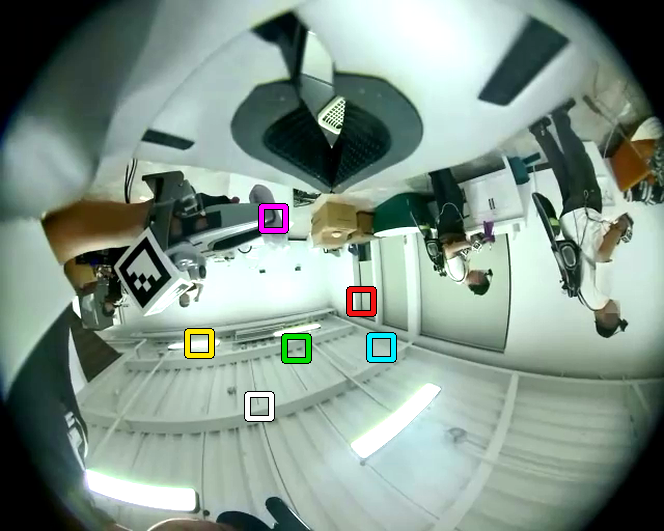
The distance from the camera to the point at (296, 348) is 330 centimeters.
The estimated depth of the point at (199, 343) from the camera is 250 centimeters.
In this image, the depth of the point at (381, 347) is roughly 311 centimeters.
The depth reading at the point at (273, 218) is 18 centimeters.
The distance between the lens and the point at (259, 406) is 141 centimeters.
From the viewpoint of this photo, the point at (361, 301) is 440 centimeters away.
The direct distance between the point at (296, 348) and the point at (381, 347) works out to 190 centimeters.
